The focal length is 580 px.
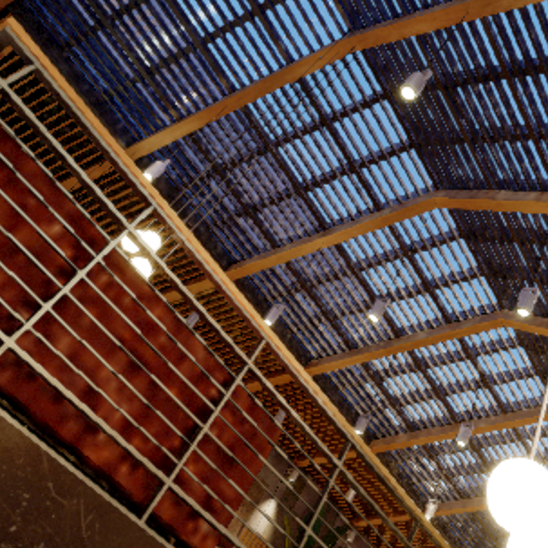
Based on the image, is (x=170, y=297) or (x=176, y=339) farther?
(x=170, y=297)

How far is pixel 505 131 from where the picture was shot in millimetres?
6601

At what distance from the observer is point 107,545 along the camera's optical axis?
2.78 meters

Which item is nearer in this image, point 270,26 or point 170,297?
point 270,26

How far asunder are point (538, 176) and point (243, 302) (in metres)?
5.08

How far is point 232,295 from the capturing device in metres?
3.31

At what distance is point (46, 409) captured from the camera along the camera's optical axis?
277 centimetres

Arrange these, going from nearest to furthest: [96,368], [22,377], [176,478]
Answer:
[22,377] < [96,368] < [176,478]

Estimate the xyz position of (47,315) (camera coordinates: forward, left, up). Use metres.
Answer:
(2.79, 0.95, -0.16)

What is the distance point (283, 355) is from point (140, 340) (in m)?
0.86

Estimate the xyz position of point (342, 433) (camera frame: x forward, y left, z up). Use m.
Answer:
(3.85, -0.48, -1.01)

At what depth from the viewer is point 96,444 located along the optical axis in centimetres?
290

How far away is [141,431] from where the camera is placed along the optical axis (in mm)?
2956

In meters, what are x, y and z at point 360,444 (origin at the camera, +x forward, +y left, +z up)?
(3.90, -0.60, -1.10)

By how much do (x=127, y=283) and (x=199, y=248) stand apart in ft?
1.27

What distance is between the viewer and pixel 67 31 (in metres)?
8.75

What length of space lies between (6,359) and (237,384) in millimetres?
1204

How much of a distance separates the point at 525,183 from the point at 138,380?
615cm

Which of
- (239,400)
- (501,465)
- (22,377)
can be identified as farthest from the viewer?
(239,400)

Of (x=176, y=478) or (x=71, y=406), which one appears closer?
(x=71, y=406)

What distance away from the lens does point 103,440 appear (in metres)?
2.93

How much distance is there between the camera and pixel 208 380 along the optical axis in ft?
10.9

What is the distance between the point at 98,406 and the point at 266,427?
1.03 meters
